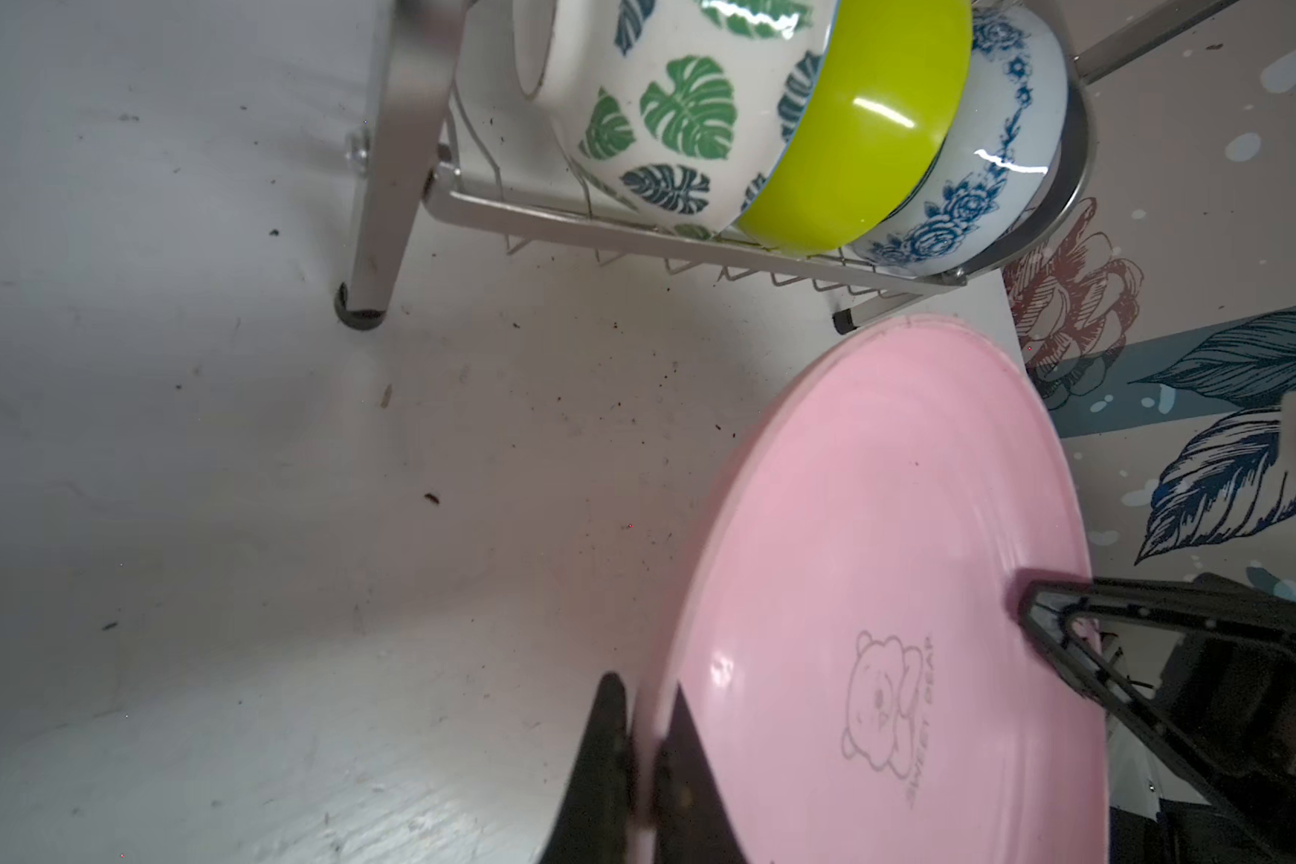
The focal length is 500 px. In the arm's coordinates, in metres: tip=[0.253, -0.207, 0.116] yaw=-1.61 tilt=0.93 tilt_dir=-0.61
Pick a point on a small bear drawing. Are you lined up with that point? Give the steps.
Small bear drawing: pixel (879, 736)
Spot straight below the gripper: (453, 634)
Gap right in the picture ≈ 0.083 m
Gap up in the picture ≈ -0.020 m
Picture right, in the arm's axes = (cos(yaw), sin(yaw)) = (cos(-1.61), sin(-1.61)) = (-0.039, -0.999)
Picture up, in the arm's axes = (-sin(yaw), cos(yaw)) = (0.999, -0.039)
Move = gap right · picture right + gap up · picture up = 0.083 · (-0.039, -0.999) + (-0.020) · (0.999, -0.039) = (-0.023, -0.082) m
New position = tip + move = (0.253, -0.207) + (-0.023, -0.082) = (0.230, -0.289) m
Distance to move = √((-0.023)² + (-0.082)²) = 0.085 m
Lined up (within 0.02 m)? 0.085 ≥ 0.02, so no
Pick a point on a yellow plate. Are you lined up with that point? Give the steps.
Yellow plate: pixel (879, 116)
Spot straight below the gripper: (453, 634)
Gap right in the picture ≈ 0.084 m
Gap up in the picture ≈ 0.155 m
Picture right, in the arm's axes = (cos(yaw), sin(yaw)) = (cos(-1.61), sin(-1.61)) = (-0.039, -0.999)
Picture up, in the arm's axes = (-sin(yaw), cos(yaw)) = (0.999, -0.039)
Move = gap right · picture right + gap up · picture up = 0.084 · (-0.039, -0.999) + 0.155 · (0.999, -0.039) = (0.152, -0.090) m
New position = tip + move = (0.253, -0.207) + (0.152, -0.090) = (0.405, -0.297) m
Distance to move = √(0.152² + (-0.090)²) = 0.177 m
Lined up (within 0.02 m)? 0.177 ≥ 0.02, so no
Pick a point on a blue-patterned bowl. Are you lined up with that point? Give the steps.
Blue-patterned bowl: pixel (973, 193)
Spot straight below the gripper: (453, 634)
Gap right in the picture ≈ 0.169 m
Gap up in the picture ≈ 0.167 m
Picture right, in the arm's axes = (cos(yaw), sin(yaw)) = (cos(-1.61), sin(-1.61)) = (-0.039, -0.999)
Picture up, in the arm's axes = (-sin(yaw), cos(yaw)) = (0.999, -0.039)
Move = gap right · picture right + gap up · picture up = 0.169 · (-0.039, -0.999) + 0.167 · (0.999, -0.039) = (0.160, -0.175) m
New position = tip + move = (0.253, -0.207) + (0.160, -0.175) = (0.413, -0.382) m
Distance to move = √(0.160² + (-0.175)²) = 0.237 m
Lined up (within 0.02 m)? 0.237 ≥ 0.02, so no
